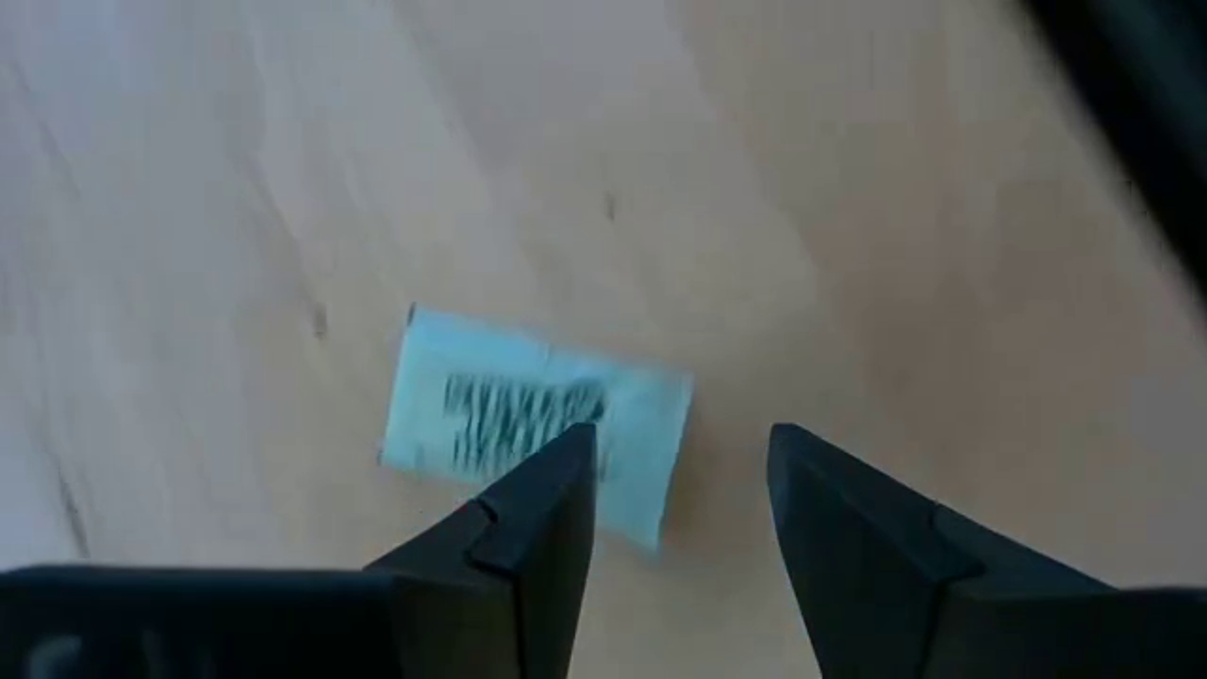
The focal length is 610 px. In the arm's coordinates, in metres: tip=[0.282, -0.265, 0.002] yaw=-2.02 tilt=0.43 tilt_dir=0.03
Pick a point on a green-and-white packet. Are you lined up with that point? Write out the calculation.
Green-and-white packet: at (534, 415)
Where the gripper would land: (671, 443)
Gap right in the image ≈ -0.028 m
Gap up in the image ≈ 0.005 m
Image right, in the arm's axes = (cos(yaw), sin(yaw)) = (cos(-2.02), sin(-2.02)) = (-0.434, -0.901)
Image up, in the arm's axes = (-sin(yaw), cos(yaw)) = (0.901, -0.434)
Move = gap right × image right + gap up × image up = -0.028 × (-0.434, -0.901) + 0.005 × (0.901, -0.434) = (0.017, 0.023) m
New position = tip + move = (0.282, -0.265) + (0.017, 0.023) = (0.299, -0.242) m
Distance to move = √(0.017² + 0.023²) = 0.029 m
Lined up (within 0.02 m)? 0.029 ≥ 0.02, so no
